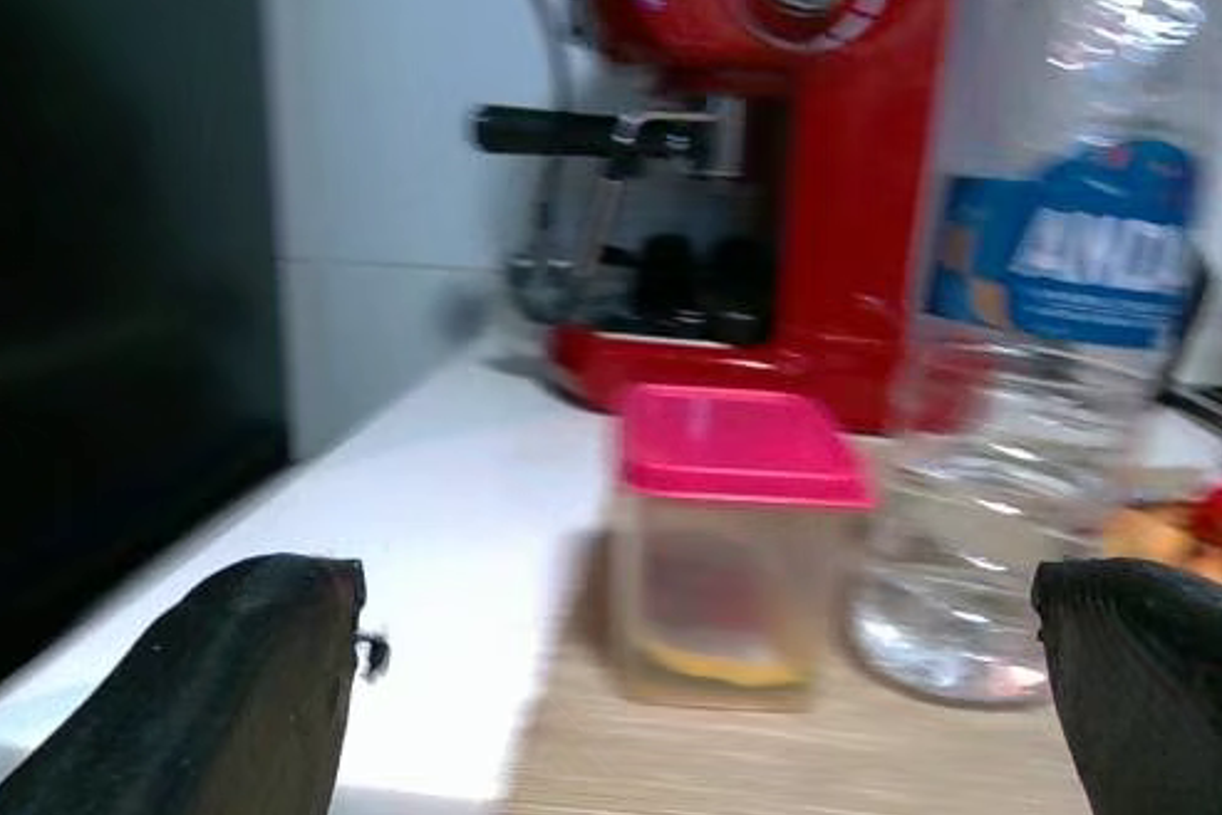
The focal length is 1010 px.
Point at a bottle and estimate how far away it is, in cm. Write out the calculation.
Location: (1047, 350)
Endpoints: (932, 275), (1182, 325)
Apparent size = sqrt((1182 - 932)^2 + (325 - 275)^2) = 255 px
Real size ≈ 5.7 cm
Depth = focal length * real size / apparent size = 1010 * 5.7 / 255 = 22.6 cm
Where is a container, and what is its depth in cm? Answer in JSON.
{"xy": [737, 543], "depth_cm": 24.3}
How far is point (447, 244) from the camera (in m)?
0.779
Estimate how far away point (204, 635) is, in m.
0.076
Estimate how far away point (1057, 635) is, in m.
0.099
